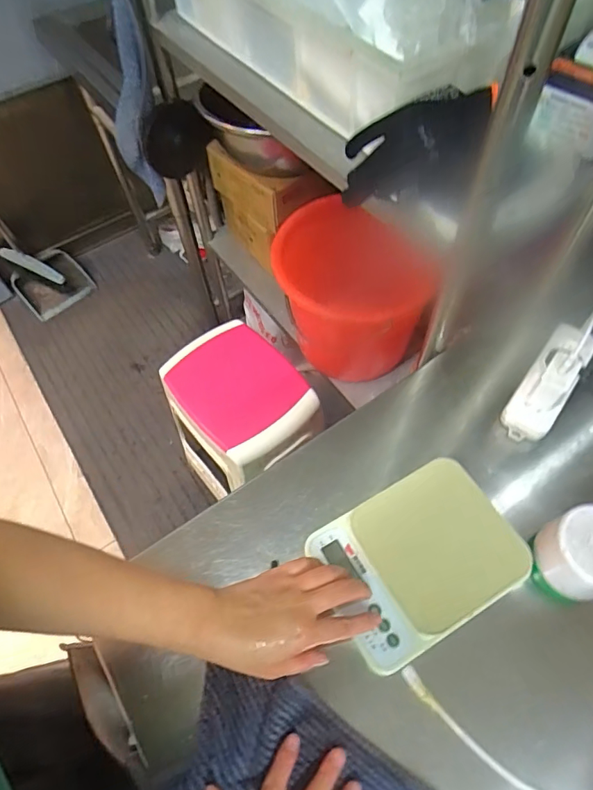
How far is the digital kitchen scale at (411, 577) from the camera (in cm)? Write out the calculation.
Opposite edges: (354, 643), (524, 540)
True size ≈ 19.9 cm
Apparent size = √((524 - 354)² + (643 - 540)²) = 199 px
Focal length ≈ 480 px
Depth = focal length · true size / apparent size = 480 · 19.9 / 199 = 48.0 cm
